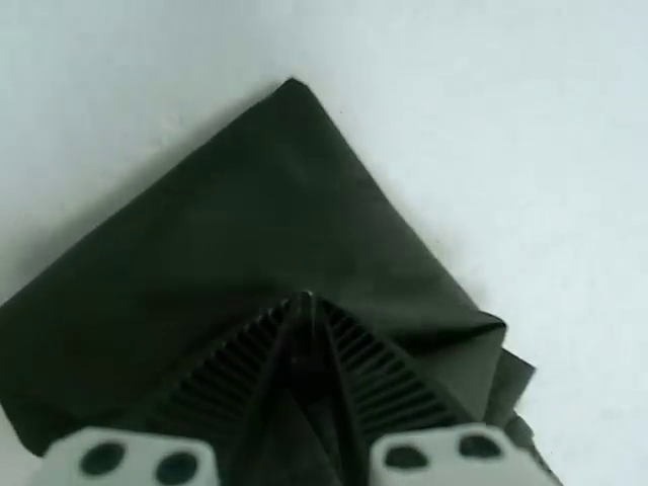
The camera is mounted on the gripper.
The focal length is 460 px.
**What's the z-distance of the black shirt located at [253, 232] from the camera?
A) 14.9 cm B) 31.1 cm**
A

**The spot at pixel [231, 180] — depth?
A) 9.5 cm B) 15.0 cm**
B

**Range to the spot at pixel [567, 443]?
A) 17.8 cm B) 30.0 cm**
A

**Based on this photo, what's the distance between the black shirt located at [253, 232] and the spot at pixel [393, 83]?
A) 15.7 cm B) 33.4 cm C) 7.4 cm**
C

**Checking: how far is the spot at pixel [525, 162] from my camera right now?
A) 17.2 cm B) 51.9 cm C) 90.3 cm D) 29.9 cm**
A

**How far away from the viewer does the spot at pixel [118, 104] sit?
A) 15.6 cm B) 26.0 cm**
A

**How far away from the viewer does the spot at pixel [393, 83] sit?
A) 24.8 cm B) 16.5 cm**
B

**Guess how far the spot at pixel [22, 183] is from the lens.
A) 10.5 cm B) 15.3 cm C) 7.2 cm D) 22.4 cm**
B

